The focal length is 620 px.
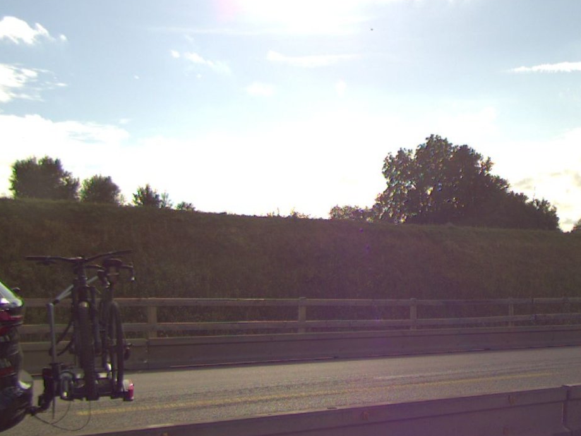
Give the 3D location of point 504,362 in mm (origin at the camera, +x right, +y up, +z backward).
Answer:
(3797, -2432, -10463)

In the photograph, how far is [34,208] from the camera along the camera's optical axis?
48.8m

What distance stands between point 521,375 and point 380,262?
4502cm

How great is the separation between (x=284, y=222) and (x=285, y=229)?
133cm

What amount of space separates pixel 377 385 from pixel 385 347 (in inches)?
177

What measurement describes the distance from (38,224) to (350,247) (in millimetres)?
24903

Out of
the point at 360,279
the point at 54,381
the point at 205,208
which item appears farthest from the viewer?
the point at 205,208

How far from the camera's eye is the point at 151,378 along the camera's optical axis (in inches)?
207

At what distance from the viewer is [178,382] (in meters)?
5.14

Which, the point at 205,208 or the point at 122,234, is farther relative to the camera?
the point at 205,208

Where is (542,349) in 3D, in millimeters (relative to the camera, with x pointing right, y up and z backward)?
(5424, -2710, -12679)

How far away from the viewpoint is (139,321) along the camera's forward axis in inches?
200

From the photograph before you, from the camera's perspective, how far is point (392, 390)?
7.95 metres

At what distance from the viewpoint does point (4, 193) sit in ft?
162

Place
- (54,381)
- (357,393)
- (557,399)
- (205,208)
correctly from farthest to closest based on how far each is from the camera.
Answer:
(205,208) → (357,393) → (557,399) → (54,381)

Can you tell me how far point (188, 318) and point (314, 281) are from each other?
147 feet

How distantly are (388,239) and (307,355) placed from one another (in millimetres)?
48480

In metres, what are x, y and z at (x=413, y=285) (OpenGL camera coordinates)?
(10.66, -5.49, -52.26)

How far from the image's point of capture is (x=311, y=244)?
2164 inches

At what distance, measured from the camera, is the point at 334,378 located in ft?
29.4

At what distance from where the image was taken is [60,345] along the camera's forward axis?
4775 millimetres

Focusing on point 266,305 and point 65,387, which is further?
point 266,305
